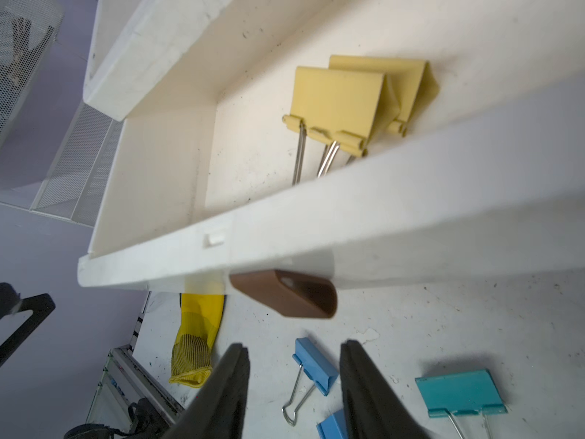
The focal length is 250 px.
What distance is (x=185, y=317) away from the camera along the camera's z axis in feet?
1.297

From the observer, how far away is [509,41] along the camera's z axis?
8.1 cm

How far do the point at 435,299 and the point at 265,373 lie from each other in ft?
0.715

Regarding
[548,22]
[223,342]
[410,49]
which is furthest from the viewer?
[223,342]

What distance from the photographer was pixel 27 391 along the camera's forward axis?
0.488 m

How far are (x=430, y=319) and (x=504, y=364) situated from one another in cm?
5.3

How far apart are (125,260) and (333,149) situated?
0.342 ft

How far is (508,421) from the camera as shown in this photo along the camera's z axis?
17.6 cm

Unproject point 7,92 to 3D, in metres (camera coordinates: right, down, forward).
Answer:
(-0.443, -0.185, 0.377)

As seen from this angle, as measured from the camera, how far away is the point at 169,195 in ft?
0.581

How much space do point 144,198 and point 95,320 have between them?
1.858 ft

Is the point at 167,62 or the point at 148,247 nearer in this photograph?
the point at 148,247

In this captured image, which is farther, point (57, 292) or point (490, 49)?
point (57, 292)

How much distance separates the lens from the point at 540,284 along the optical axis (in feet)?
0.608

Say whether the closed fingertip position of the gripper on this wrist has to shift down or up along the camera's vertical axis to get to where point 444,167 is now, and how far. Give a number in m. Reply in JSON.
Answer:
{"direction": "up", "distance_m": 0.057}

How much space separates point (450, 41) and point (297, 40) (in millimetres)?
88

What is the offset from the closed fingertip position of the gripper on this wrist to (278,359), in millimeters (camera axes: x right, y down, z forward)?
(-17, 111, 210)

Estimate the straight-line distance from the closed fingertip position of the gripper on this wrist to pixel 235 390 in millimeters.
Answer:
25

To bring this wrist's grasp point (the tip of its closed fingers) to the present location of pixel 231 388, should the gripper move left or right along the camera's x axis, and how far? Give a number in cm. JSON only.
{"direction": "left", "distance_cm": 1.9}

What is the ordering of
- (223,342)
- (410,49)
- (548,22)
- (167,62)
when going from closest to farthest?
(548,22)
(410,49)
(167,62)
(223,342)

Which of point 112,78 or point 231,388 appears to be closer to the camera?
point 231,388

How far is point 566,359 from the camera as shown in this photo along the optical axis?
0.550 feet

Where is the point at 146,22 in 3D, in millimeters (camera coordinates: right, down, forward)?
(-66, -83, 109)

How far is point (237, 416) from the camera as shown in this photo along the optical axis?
8.1cm

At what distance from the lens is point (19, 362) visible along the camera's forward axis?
477 mm

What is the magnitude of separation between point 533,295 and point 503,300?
0.019 metres

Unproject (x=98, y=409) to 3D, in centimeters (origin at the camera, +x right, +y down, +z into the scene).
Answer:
(-42.4, 38.7, 54.3)
